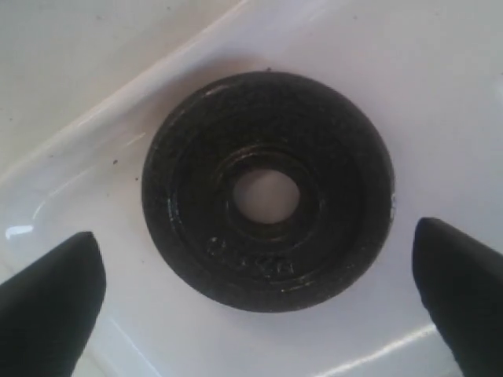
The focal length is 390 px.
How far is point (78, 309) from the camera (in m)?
0.09
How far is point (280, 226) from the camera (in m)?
0.15
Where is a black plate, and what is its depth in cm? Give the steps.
Pixel: (197, 197)
Opposite edges: (142, 192), (393, 192)
Apparent size = 393 - 142 = 251 px
True size ≈ 9.0 cm
Distance from the camera = focal length * true size / apparent size = 390 * 9.0 / 251 = 14.0 cm
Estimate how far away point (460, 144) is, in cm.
14.8
